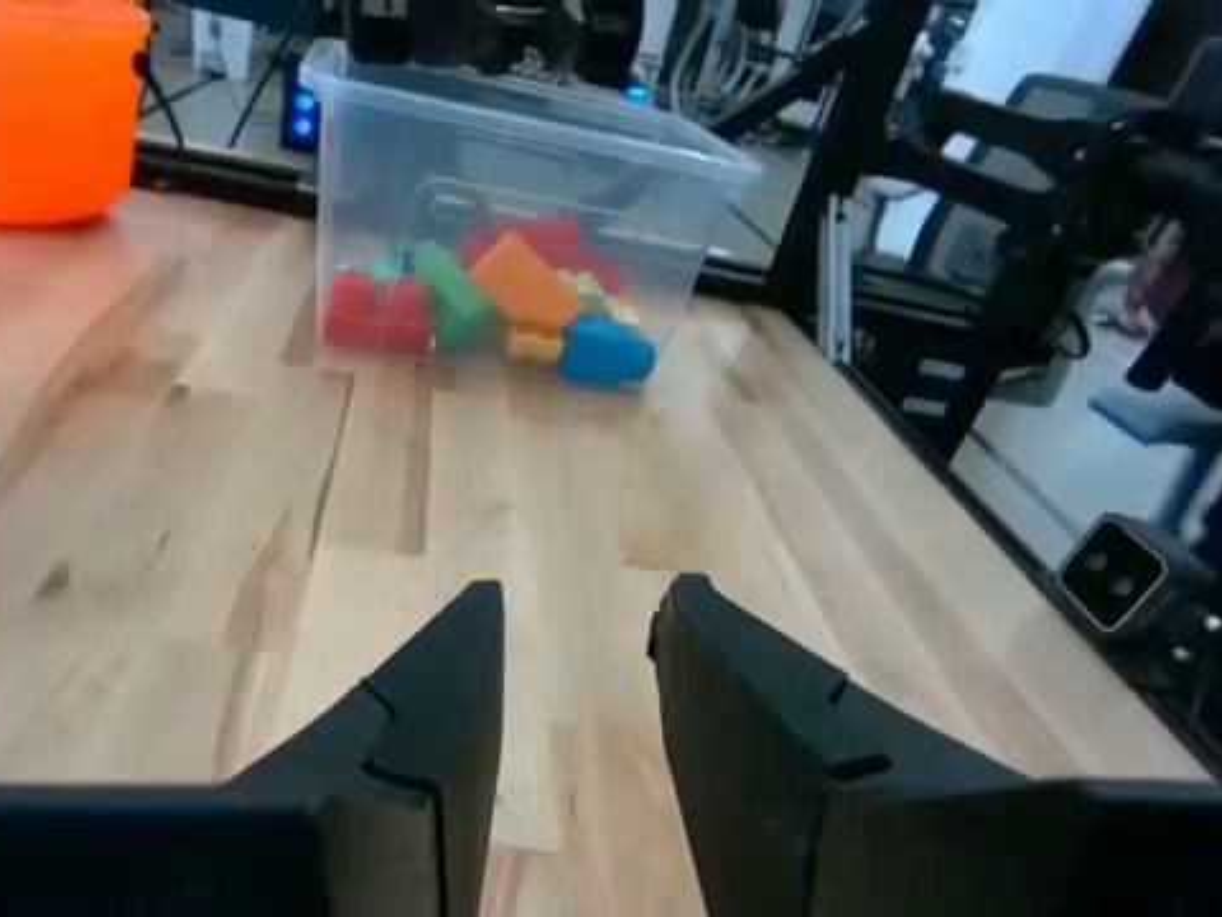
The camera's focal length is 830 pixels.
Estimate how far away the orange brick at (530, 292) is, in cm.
50.9
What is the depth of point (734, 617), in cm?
9.1
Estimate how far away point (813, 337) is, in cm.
71.0
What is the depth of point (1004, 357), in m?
0.791
